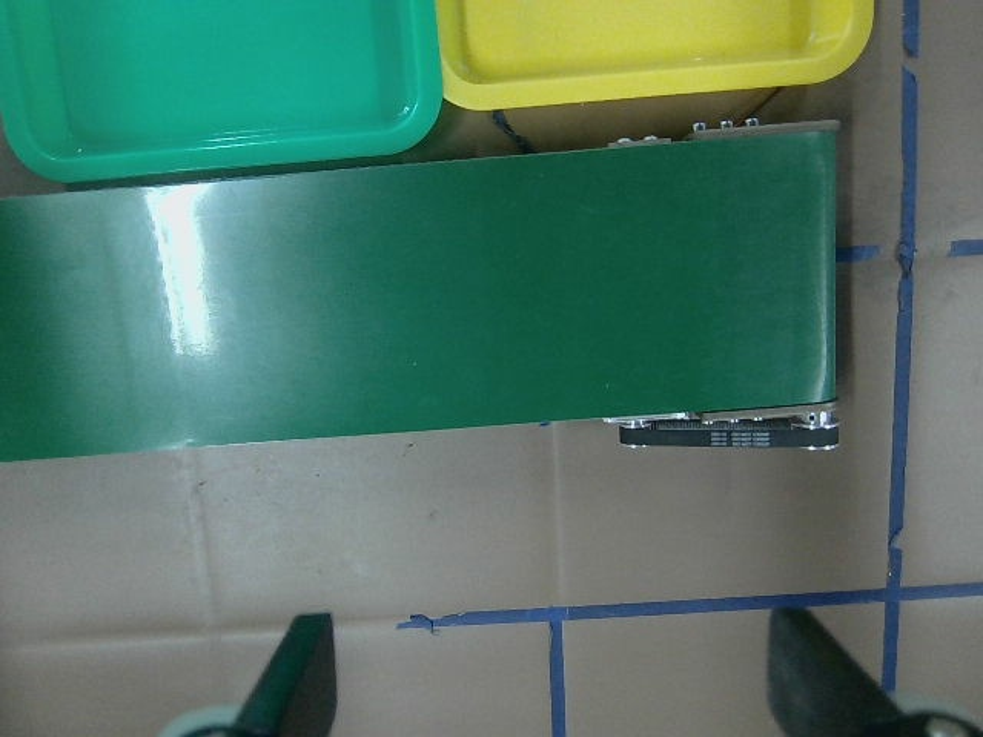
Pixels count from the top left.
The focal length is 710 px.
(1) Which side would I find the green tray seen at (120, 88) on relative to my fingers, left or right?
Solution: left
(2) From the hand camera, give the green tray seen at (120, 88)'s vertical offset from the gripper centerline.
Solution: up by 20.7 centimetres
(3) Determine the axial distance between the fingertips and the green tray seen at (120, 88).
Solution: around 30.5 centimetres
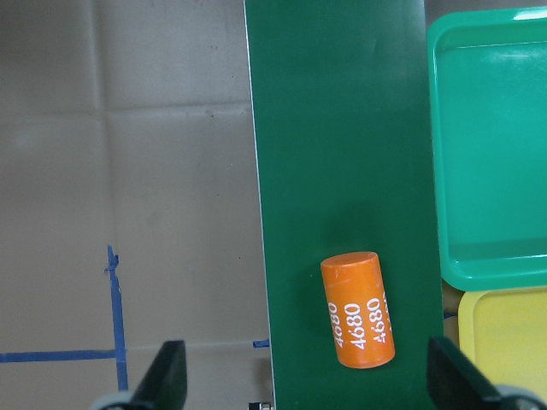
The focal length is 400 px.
(4) Which side would I find the green tray seen at (487, 55) on relative to my fingers, left or right?
Solution: right
(5) From the hand camera, give the green tray seen at (487, 55)'s vertical offset from the gripper centerline.
Solution: up by 18.7 centimetres
(6) Determine the axial distance between the fingertips and the green tray seen at (487, 55).
Solution: around 25.2 centimetres
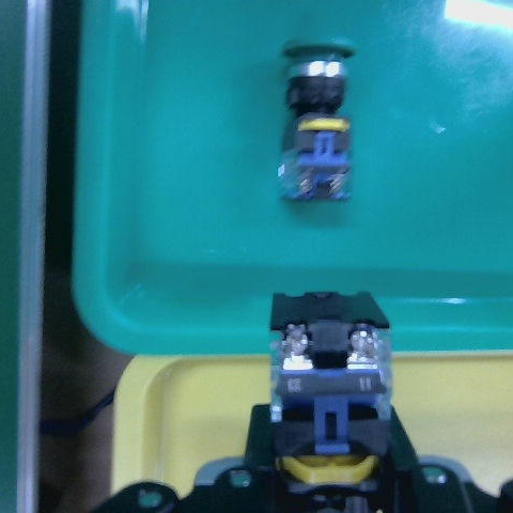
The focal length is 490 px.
(7) Which side would I find the green tray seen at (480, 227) on relative to my fingers, left or right?
Solution: right
(8) From the hand camera, give the green tray's vertical offset from the gripper centerline.
Solution: up by 6.3 centimetres
(9) Determine the axial distance between the fingertips and the green tray.
Solution: around 14.9 centimetres
